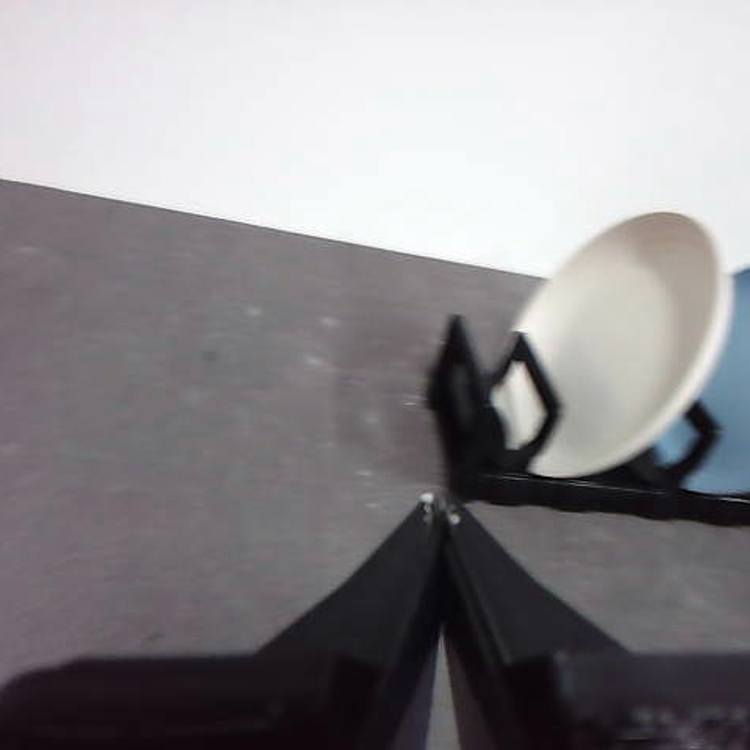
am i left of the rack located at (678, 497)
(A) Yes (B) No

(A) Yes

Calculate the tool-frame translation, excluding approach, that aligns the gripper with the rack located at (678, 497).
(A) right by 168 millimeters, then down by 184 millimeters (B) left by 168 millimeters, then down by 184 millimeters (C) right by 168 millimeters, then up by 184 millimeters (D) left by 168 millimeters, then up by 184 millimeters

(A) right by 168 millimeters, then down by 184 millimeters

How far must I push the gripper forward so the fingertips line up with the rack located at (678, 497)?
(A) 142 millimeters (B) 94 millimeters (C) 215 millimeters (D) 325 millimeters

(D) 325 millimeters

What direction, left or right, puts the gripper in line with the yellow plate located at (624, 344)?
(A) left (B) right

(B) right

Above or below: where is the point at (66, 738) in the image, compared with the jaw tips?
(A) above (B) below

(B) below

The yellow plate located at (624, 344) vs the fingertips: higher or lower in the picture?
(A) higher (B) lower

(A) higher

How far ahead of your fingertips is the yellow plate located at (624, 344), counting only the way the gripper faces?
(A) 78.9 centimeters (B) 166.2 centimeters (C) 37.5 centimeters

(C) 37.5 centimeters

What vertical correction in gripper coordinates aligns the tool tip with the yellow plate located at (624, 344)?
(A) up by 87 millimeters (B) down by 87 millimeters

(B) down by 87 millimeters

